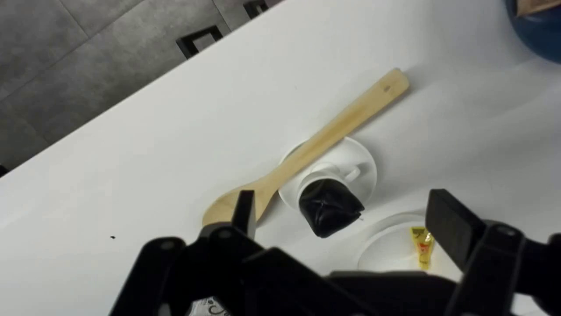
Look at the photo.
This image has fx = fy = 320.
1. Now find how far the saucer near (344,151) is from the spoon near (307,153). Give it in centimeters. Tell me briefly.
Looks like 4.5 centimetres.
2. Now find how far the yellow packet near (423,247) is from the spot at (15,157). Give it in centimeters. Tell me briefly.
Looks like 178.8 centimetres.
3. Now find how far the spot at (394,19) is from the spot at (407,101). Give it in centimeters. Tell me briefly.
Looks like 8.8 centimetres.
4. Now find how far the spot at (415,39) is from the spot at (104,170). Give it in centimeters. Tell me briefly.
Looks like 39.9 centimetres.
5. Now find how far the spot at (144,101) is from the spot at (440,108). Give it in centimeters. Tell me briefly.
Looks like 33.4 centimetres.
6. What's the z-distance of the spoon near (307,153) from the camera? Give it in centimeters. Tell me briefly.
It's 36.4 centimetres away.
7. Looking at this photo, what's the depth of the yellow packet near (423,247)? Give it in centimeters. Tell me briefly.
It's roughly 41.7 centimetres from the lens.
